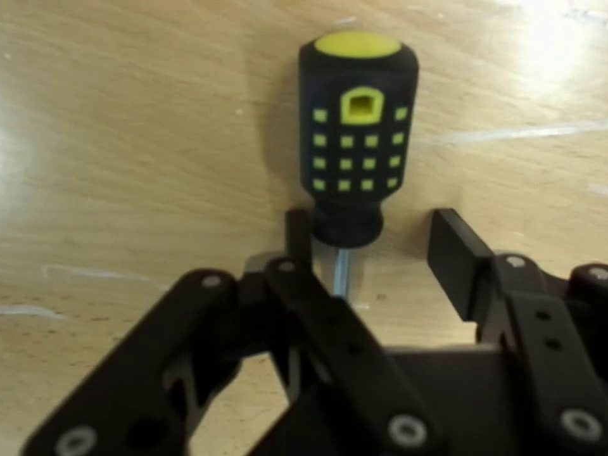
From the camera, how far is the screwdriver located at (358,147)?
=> Depth: 5.0 inches.
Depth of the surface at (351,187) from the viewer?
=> It's 5.3 inches away.
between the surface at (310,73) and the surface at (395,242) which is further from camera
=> That would be the surface at (395,242).
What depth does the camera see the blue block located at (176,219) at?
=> I don't see the blue block anywhere in the frame.
